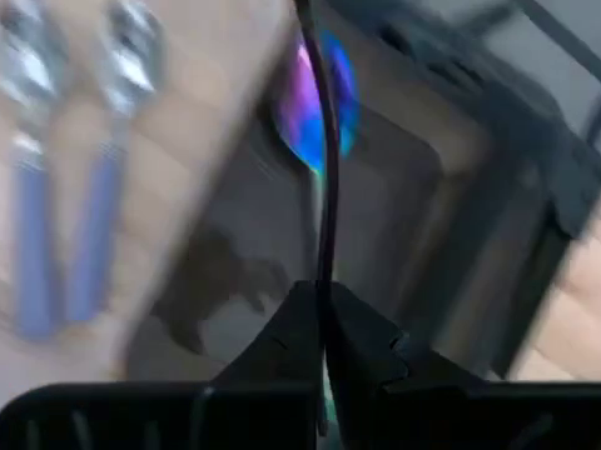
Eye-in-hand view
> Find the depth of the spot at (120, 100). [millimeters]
I'd estimate 213 millimeters.
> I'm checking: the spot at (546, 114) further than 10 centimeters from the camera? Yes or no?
yes
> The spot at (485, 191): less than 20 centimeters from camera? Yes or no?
no
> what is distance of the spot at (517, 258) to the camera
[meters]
0.277 meters from the camera.
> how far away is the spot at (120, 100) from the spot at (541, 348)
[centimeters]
About 31.7 centimeters.
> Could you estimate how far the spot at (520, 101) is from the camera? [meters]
It's about 0.287 meters away.
